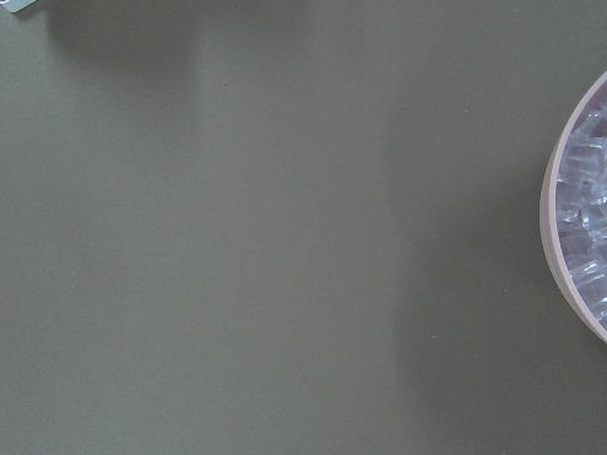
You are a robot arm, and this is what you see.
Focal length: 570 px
What's the z-distance of point <270, 1> from the camera?
A. 41.6 cm
B. 17.9 cm
C. 11.7 cm
D. 27.2 cm
=> A
depth from camera for point <399, 157>
A. 19.9 cm
B. 56.2 cm
C. 39.7 cm
D. 28.1 cm
=> C
What distance separates point <270, 1> from point <215, 141>?
A. 7.2 cm
B. 10.9 cm
=> B
the depth at point <175, 92>?
A. 41.4 cm
B. 28.3 cm
=> A
distance from camera to point <337, 275>?
A. 22.3 cm
B. 39.2 cm
=> B
depth of point <348, 12>
A. 21.2 cm
B. 41.0 cm
=> B
How far do you reckon point <175, 92> is from point <91, 258>?
A. 5.5 cm
B. 8.5 cm
C. 13.2 cm
=> C
